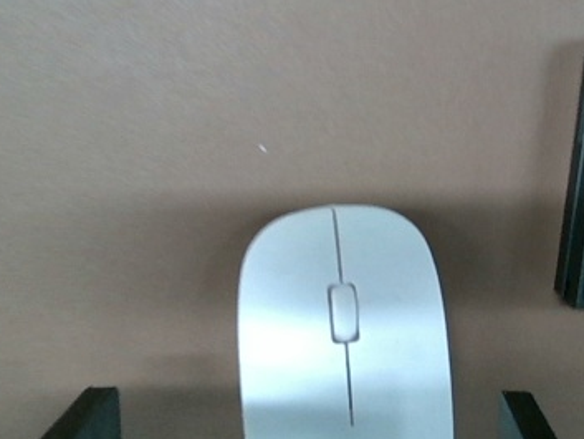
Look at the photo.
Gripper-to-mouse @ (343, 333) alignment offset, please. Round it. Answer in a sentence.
The move is 1 cm to the right and 2 cm up.
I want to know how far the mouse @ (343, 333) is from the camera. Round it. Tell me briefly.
It's about 16 cm away.
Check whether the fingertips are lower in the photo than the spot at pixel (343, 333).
Yes.
